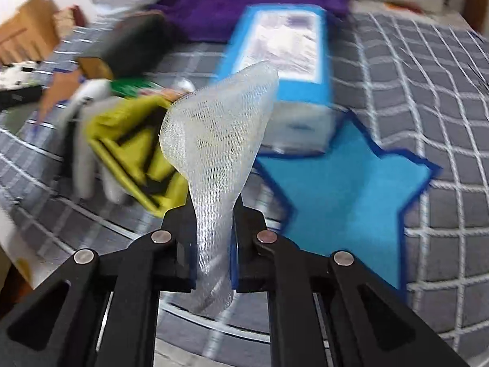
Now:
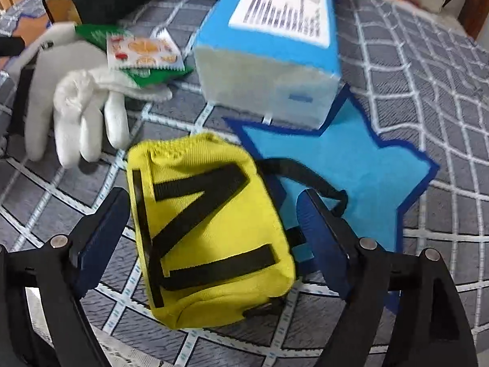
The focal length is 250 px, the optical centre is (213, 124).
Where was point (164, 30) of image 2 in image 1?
[186, 79]
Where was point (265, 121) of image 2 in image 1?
[276, 150]
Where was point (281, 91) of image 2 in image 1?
[284, 124]
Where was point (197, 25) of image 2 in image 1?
[214, 72]
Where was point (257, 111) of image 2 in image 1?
[268, 143]
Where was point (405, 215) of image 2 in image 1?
[406, 217]
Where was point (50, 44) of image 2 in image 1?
[89, 100]
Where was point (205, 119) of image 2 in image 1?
hidden
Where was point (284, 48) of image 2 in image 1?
[280, 89]
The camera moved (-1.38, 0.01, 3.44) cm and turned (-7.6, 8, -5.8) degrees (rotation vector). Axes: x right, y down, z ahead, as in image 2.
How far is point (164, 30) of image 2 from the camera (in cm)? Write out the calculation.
In image 1: (186, 79)
Lens distortion: too large to triangulate
Estimated depth ≈ 23.9 cm
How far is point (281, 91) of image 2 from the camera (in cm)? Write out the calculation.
In image 1: (284, 124)
Lens distortion: small
Without the rotation = (284, 124) rotated by (7.6, -8, 5.8) degrees = (249, 96)
Shift in x = 249 − 281 = -32 px
Pixels from centre = 249 − 213 = 36 px
Depth = (focal length × move right − pixels from centre × move ahead) / shift = (250 × (-1.38) − 36 × 3.44) / (-32) = (-345 − 123.84) / (-32) = -468.84 / (-32) = 14.7 cm
